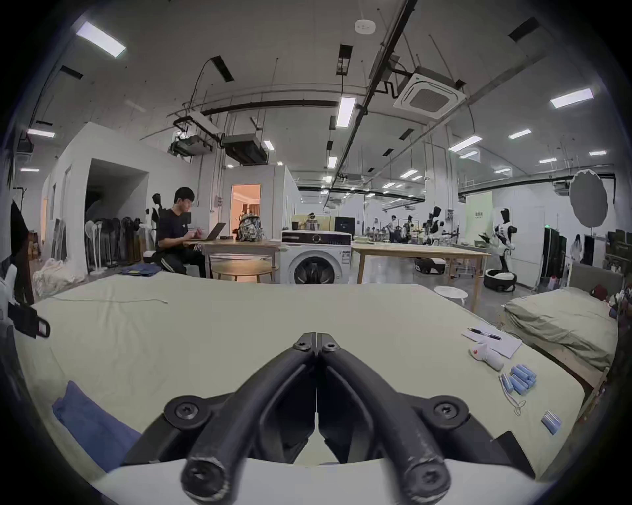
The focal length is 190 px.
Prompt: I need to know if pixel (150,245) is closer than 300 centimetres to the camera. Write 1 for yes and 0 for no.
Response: 0

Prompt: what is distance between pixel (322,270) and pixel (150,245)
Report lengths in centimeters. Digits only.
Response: 482

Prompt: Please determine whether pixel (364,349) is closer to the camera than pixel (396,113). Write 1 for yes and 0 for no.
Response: 1

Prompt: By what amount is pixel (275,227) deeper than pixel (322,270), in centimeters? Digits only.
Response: 478

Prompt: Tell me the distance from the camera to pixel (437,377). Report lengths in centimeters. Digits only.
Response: 31

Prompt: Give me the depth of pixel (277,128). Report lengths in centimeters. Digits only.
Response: 634

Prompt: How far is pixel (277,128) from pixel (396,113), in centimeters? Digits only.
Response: 457

